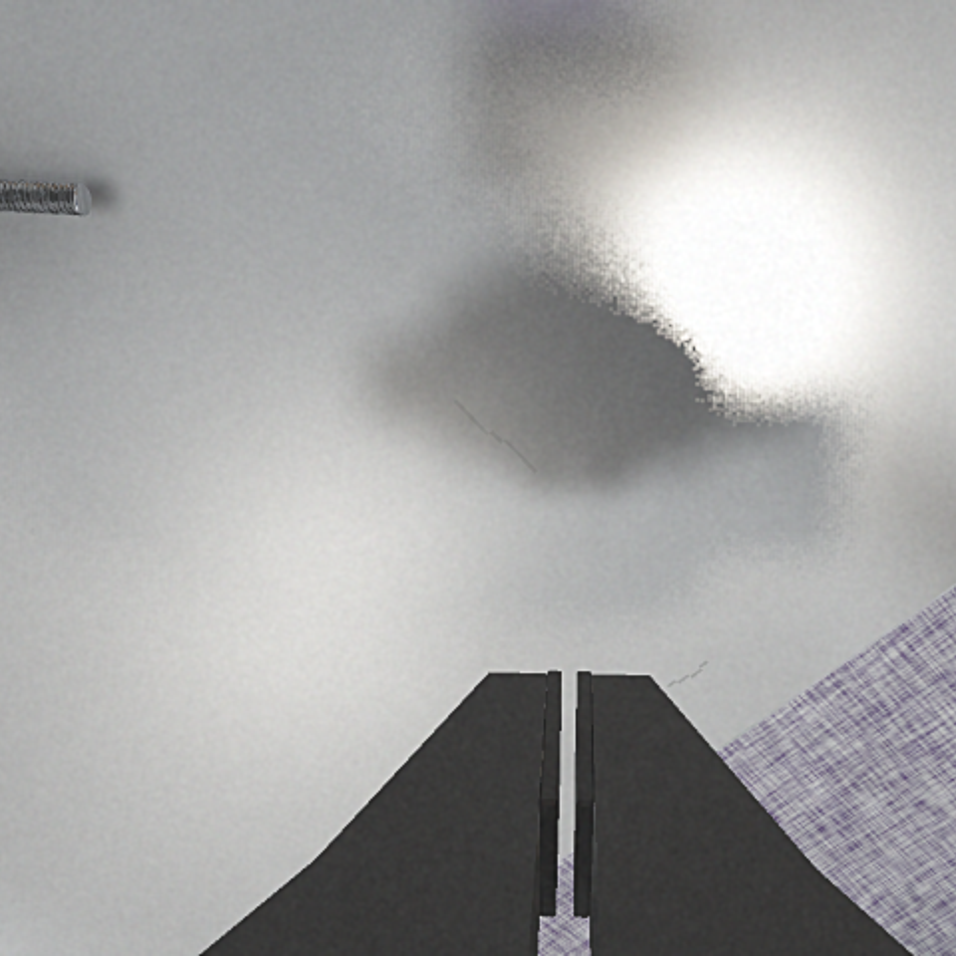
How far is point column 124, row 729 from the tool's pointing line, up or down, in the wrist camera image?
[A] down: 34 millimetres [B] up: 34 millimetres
A
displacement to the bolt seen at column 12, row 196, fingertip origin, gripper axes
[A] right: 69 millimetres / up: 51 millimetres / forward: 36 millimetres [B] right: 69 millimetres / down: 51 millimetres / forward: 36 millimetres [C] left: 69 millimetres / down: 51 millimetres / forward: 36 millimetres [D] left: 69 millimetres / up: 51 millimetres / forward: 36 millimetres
D
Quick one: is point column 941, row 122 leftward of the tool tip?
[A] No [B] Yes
A
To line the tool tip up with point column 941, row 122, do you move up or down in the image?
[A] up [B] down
A
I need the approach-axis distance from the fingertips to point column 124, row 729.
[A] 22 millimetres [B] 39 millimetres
B
